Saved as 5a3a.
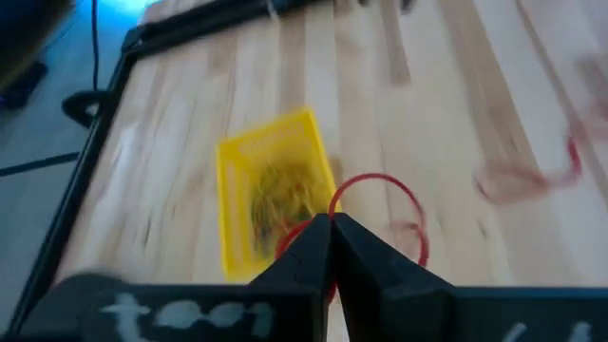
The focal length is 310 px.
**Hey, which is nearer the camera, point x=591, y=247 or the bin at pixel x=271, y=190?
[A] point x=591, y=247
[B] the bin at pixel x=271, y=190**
[A]

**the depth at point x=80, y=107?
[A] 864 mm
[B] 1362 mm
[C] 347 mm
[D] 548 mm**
[D]

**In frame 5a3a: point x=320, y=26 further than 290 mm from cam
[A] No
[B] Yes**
[B]

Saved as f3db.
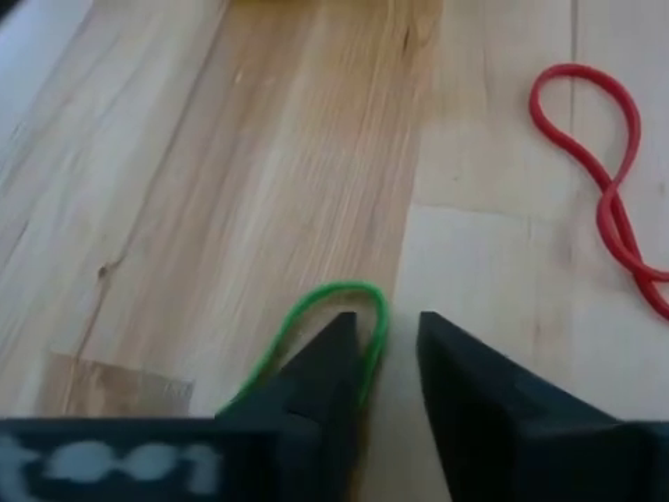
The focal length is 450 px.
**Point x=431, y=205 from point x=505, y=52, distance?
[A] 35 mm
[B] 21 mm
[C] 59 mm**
[C]

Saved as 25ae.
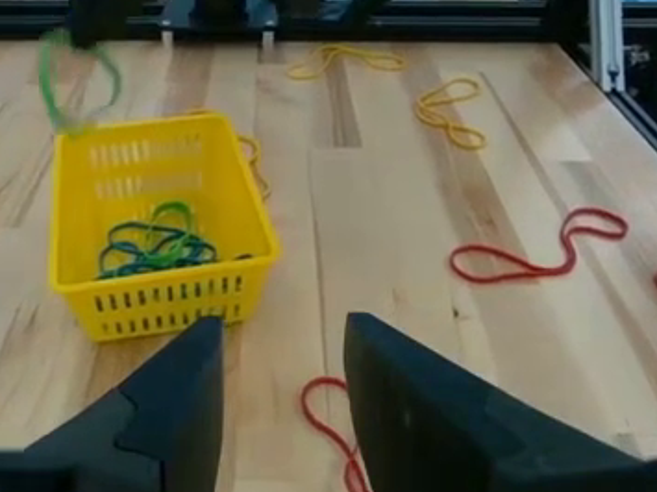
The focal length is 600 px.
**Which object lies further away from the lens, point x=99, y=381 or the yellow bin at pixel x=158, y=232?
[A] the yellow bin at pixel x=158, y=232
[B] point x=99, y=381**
[A]

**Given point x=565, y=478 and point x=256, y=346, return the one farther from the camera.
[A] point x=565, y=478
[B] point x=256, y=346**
[B]

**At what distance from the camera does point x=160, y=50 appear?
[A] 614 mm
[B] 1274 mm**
[A]

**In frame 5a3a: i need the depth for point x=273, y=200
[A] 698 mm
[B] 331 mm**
[B]

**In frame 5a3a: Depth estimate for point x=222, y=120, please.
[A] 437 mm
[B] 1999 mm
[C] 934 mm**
[A]

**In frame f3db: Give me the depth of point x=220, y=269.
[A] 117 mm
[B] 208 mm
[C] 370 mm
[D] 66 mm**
[A]

